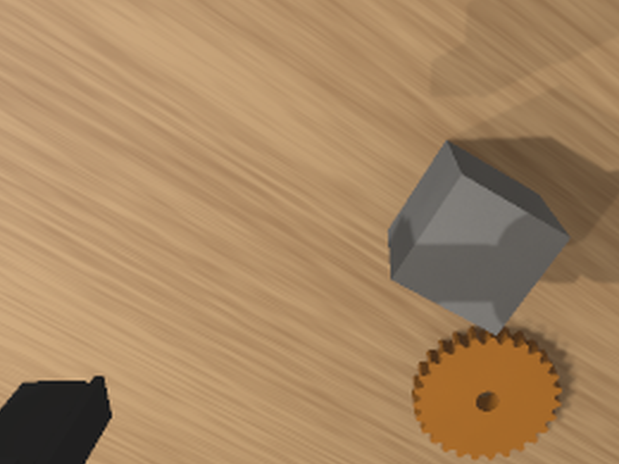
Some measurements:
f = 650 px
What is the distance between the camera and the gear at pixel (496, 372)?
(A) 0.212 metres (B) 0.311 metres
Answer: (A) 0.212 metres
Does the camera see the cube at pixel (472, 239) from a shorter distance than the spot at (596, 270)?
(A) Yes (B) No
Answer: (A) Yes
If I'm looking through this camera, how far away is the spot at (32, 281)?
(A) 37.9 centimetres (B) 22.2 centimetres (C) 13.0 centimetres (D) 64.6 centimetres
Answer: (B) 22.2 centimetres
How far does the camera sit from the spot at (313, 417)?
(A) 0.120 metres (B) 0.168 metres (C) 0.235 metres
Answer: (C) 0.235 metres
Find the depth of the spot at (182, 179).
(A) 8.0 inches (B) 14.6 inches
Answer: (A) 8.0 inches
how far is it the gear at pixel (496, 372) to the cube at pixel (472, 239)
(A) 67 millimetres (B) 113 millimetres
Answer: (A) 67 millimetres
